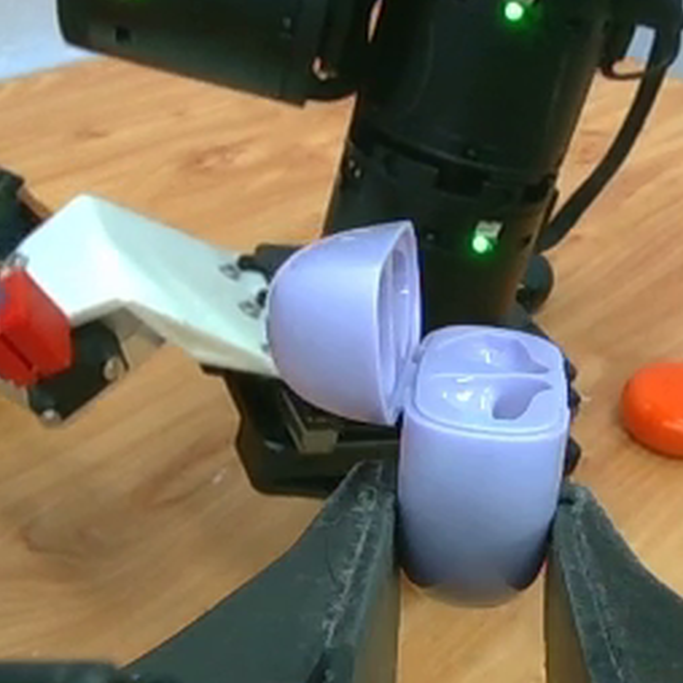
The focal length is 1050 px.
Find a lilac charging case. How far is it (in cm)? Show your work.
Location: (477, 396)
Endpoints: (339, 235), (542, 555)
Size in the image = √((542 − 339)² + (555 − 235)²) = 379 px
Physical size ≈ 4.7 cm
Distance from the camera = focal length × physical size / size in the image = 1050 × 4.7 / 379 = 13.0 cm
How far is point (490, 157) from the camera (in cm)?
25.5
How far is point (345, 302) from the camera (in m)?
0.12
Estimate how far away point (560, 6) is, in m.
0.24
